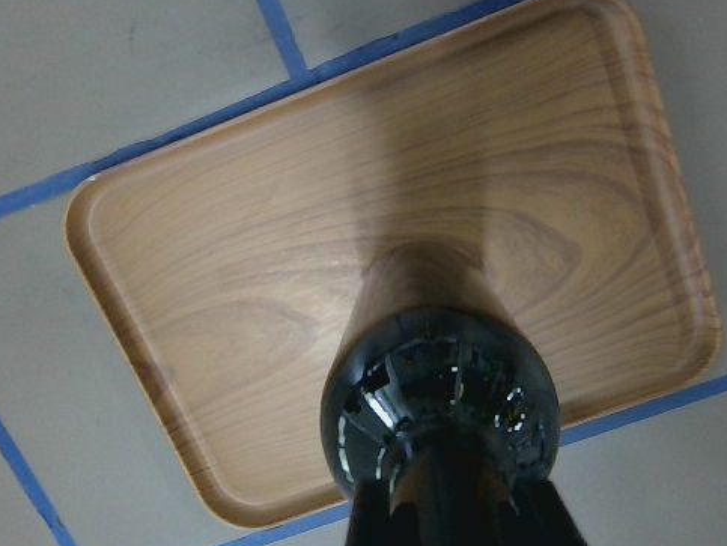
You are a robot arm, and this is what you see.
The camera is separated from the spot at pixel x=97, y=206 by 0.38 m.
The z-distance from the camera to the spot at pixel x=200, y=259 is 0.38 m.
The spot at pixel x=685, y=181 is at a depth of 0.36 m.
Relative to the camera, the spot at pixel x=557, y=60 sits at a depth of 0.34 m.
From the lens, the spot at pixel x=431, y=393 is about 0.19 m away.
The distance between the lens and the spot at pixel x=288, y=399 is 0.40 m.
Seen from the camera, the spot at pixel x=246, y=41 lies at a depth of 0.35 m.
